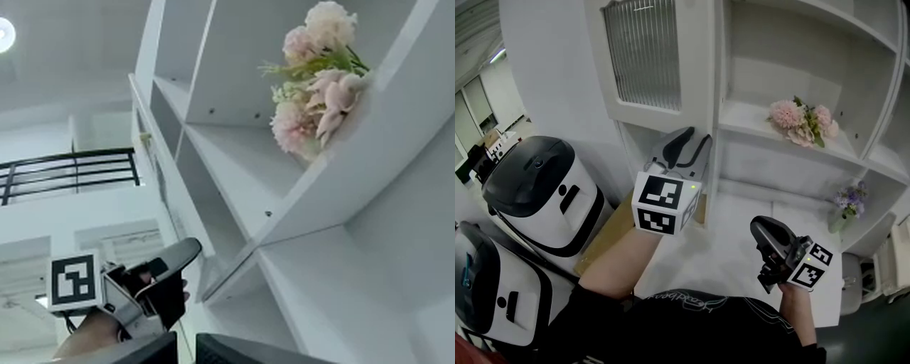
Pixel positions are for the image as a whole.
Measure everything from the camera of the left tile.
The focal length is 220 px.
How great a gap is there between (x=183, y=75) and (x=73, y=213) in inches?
70.70

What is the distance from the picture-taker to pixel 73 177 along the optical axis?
235.8 cm

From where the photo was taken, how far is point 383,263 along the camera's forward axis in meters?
0.377

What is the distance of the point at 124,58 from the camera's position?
3427 millimetres

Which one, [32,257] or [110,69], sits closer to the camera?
[32,257]

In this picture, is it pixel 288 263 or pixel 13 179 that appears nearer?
pixel 288 263

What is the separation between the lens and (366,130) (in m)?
0.188

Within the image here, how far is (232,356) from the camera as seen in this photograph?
69 mm

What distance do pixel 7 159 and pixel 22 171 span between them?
937 millimetres

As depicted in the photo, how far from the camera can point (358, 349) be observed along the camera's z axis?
0.796ft

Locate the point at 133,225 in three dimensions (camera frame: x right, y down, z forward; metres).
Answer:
(-0.921, 0.410, 1.956)

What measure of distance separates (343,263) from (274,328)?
28.3 centimetres

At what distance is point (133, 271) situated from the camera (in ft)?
0.714

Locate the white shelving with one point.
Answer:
(398, 187)

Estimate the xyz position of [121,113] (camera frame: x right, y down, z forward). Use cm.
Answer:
(-201.1, -142.9, 392.6)

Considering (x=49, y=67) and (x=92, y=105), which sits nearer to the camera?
(x=49, y=67)

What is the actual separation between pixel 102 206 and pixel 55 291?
2056 millimetres

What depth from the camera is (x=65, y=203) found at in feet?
5.848
